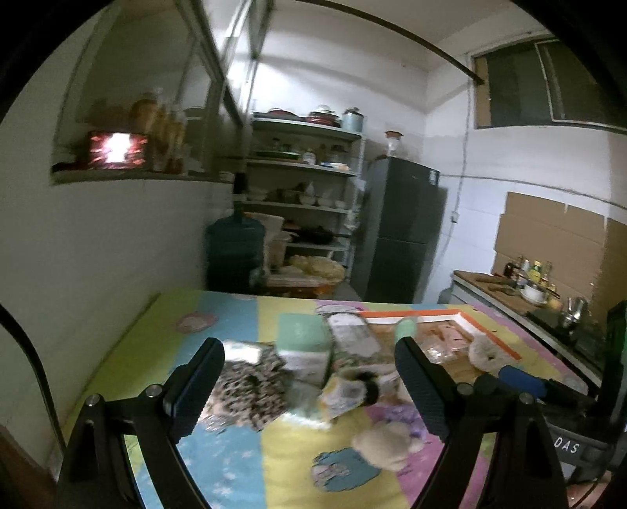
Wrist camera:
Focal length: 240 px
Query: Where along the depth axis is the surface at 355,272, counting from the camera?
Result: 239.9 cm.
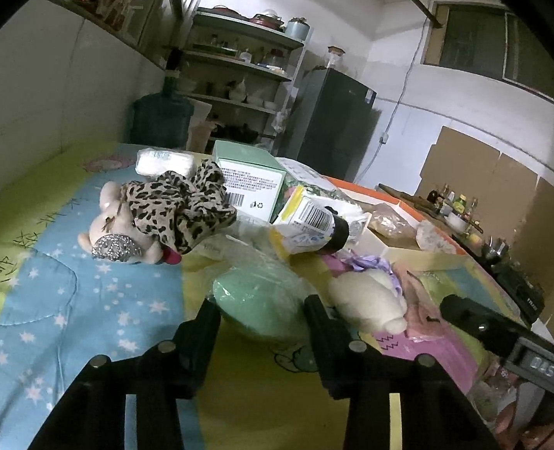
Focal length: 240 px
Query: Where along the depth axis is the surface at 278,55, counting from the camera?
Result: 183.1 cm.
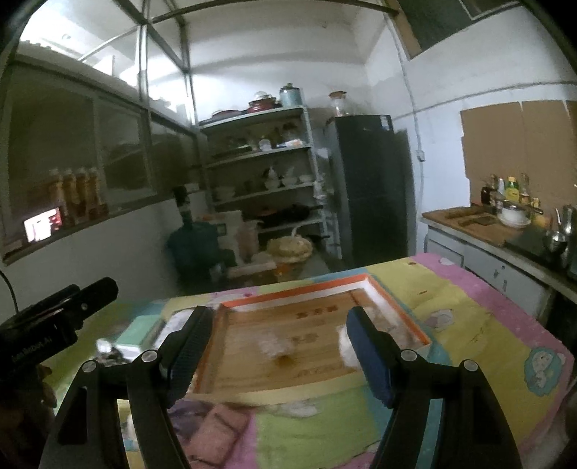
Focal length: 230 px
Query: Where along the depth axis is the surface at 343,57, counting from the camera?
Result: 203.9 cm.
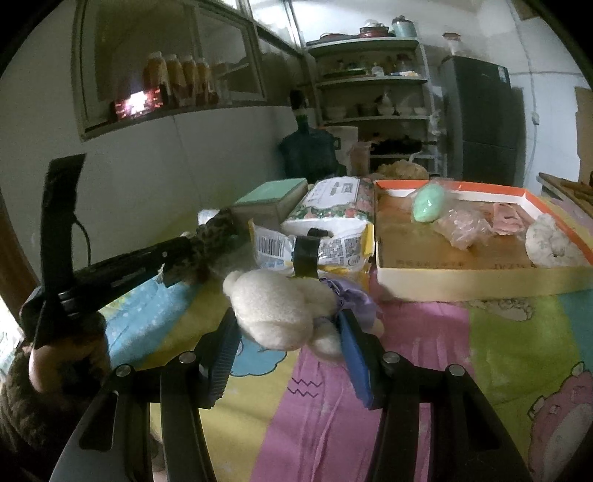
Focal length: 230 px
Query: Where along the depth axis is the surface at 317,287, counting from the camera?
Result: 12.6 cm.
